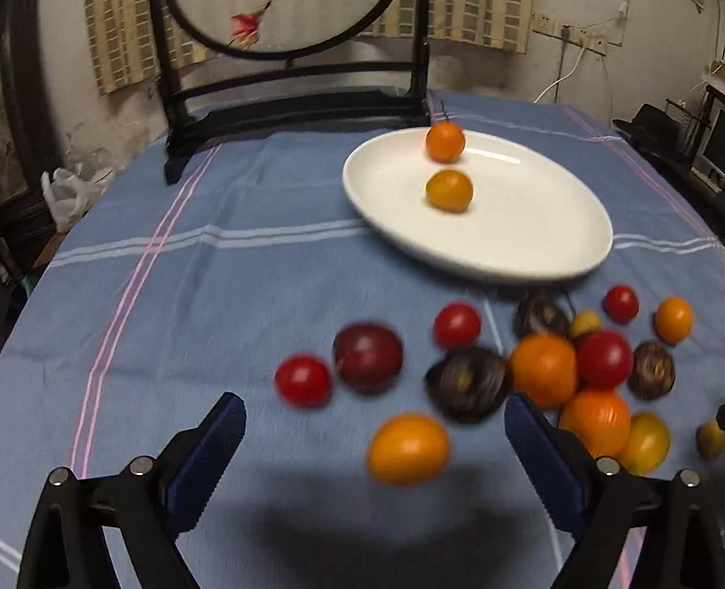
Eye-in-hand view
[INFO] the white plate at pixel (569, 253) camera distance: 251 millimeters.
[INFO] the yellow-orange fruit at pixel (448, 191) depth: 263 millimeters.
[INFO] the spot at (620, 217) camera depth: 304 millimeters.
